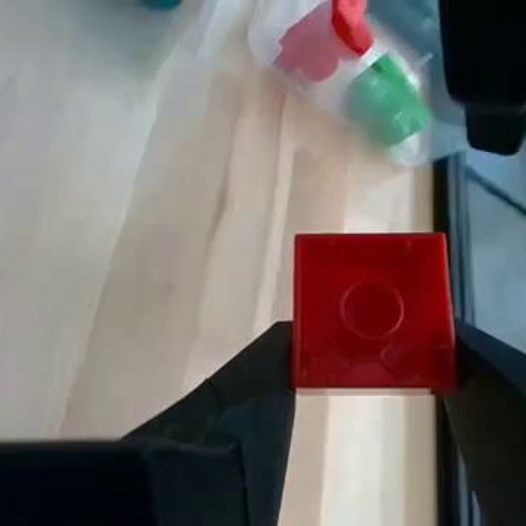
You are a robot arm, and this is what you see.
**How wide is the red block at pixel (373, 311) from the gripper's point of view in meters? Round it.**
0.03

